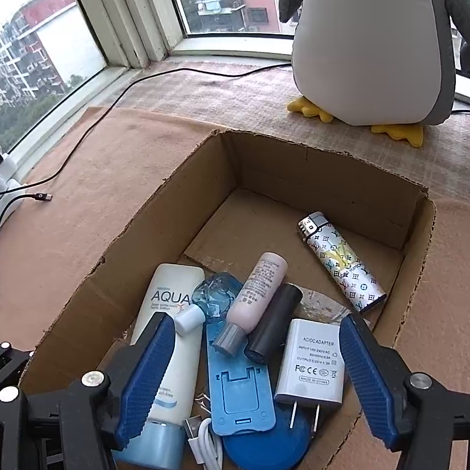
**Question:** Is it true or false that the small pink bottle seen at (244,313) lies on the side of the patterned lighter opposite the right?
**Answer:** True.

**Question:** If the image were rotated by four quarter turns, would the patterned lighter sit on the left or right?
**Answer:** Right.

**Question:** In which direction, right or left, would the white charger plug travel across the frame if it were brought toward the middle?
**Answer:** Left.

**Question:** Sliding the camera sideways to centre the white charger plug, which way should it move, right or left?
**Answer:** Right.

